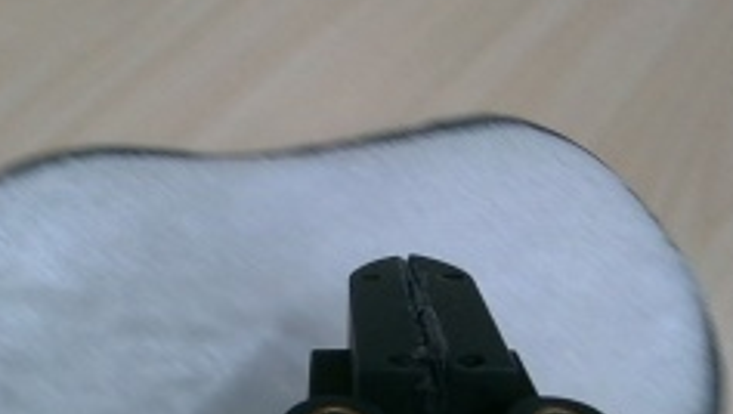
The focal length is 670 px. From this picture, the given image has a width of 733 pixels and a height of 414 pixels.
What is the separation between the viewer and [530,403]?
0.244 feet

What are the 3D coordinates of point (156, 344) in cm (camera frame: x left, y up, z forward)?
(4.6, -3.0, 14.2)

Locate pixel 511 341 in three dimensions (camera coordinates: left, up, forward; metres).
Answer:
(-0.034, -0.031, 0.154)

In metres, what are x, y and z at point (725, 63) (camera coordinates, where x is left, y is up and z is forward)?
(-0.114, 0.045, 0.222)

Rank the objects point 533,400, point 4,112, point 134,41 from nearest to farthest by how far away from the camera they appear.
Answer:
point 533,400 → point 4,112 → point 134,41

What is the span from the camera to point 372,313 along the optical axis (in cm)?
9.1

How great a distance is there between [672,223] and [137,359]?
0.140m

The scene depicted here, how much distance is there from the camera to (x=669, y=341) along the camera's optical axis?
0.159 metres

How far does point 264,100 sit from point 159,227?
0.048 meters

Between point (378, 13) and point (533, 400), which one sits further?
point (378, 13)

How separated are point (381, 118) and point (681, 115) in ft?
0.300

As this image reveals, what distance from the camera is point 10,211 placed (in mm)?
154

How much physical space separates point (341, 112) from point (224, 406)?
0.086m

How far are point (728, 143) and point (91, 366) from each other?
18.4 centimetres

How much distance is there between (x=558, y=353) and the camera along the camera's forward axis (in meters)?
0.154

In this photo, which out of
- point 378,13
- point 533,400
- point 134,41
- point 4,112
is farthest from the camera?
point 378,13

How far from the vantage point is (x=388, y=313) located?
3.59 inches

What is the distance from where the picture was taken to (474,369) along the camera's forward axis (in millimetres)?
77

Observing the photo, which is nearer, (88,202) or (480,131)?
(88,202)

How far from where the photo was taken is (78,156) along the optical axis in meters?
0.165

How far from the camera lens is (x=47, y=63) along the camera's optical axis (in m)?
0.181

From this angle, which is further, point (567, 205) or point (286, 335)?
point (567, 205)

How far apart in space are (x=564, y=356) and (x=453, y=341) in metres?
0.082
